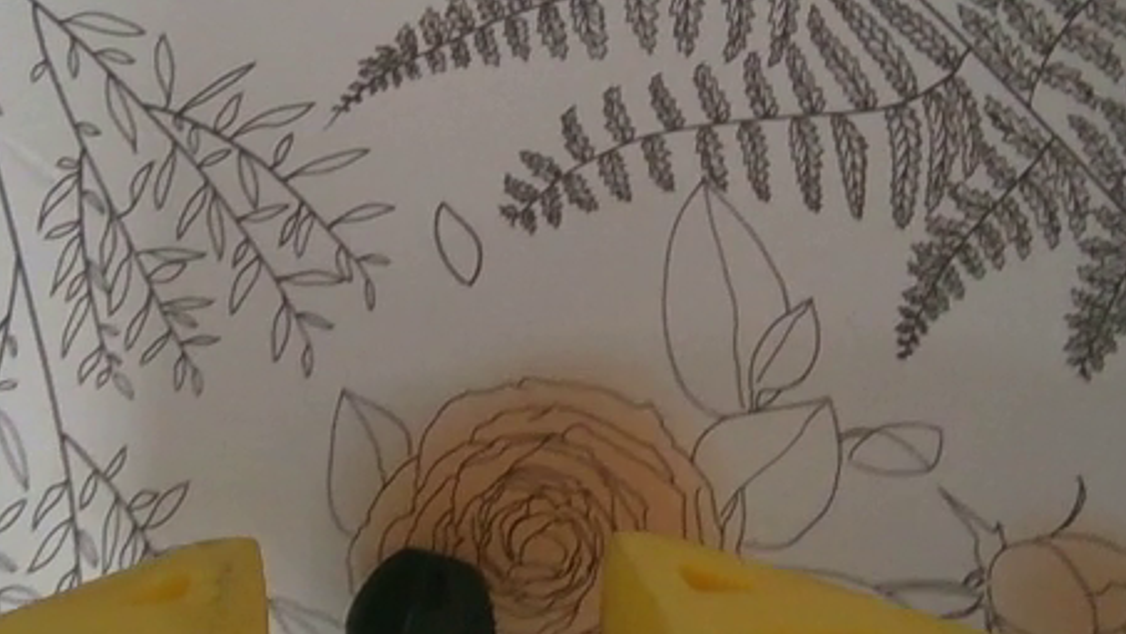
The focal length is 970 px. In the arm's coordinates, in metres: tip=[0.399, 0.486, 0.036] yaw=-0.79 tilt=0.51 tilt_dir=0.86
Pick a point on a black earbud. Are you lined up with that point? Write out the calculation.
Black earbud: at (423, 632)
Going straight down, the gripper lands at: (437, 550)
Gap right in the picture ≈ -0.001 m
Gap up in the picture ≈ -0.008 m
Picture right, in the arm's axes = (cos(yaw), sin(yaw)) = (cos(-0.79), sin(-0.79)) = (0.704, -0.710)
Picture up, in the arm's axes = (-sin(yaw), cos(yaw)) = (0.710, 0.704)
Move = gap right * picture right + gap up * picture up = -0.001 * (0.704, -0.710) + (-0.008) * (0.710, 0.704) = (-0.006, -0.005) m
Target = tip + move = (0.399, 0.486) + (-0.006, -0.005) = (0.393, 0.481) m
Length of the move = sqrt((-0.006)^2 + (-0.005)^2) = 0.008 m
Lined up (within 0.02 m)? 0.008 < 0.02, so yes
